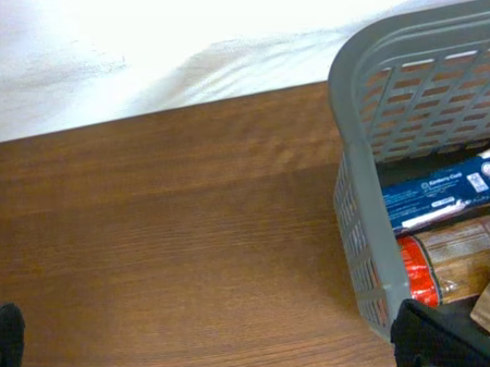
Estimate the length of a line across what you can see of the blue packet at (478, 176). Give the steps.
True span ~ 5.3 cm
Edge pixels: (473, 158), (487, 202)
Span in pixels = sqrt((487 - 473)**2 + (202 - 158)**2) = 46 px
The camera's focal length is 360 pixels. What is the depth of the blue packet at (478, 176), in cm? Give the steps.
Distance = focal length * true span / span in pixels = 360 * 5.3 / 46 = 41.5 cm
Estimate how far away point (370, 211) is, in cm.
23.3
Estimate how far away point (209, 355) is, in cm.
47.8
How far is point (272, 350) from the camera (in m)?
0.470
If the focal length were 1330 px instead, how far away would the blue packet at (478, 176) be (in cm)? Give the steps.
Distance = focal length * true span / span in pixels = 1330 * 5.3 / 46 = 153.2 cm
